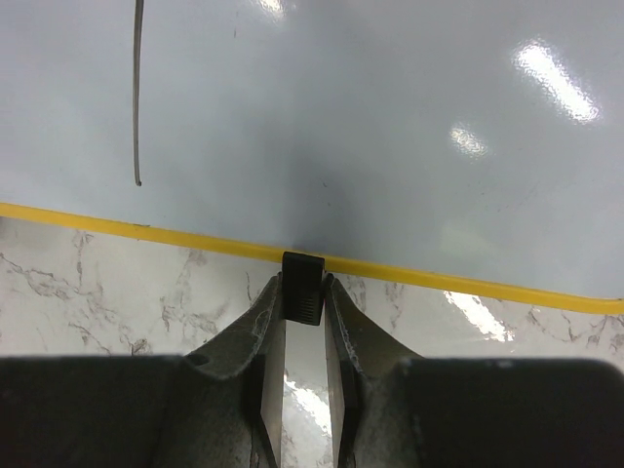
What distance is point column 567, row 175 from the camera at? Use cm. approximately 14.0 cm
Where along the depth axis is point column 126, row 208, counting from the camera? Use cm. approximately 16.2 cm
Less than 10 cm from the camera: is that where point column 35, row 302 is? (Y/N) N
how far is point column 35, row 302 from point column 566, row 262 in real life
Use cm. approximately 22.3 cm
Compute the depth of point column 555, row 263 in camera coordinates. Use cm. approximately 14.2 cm
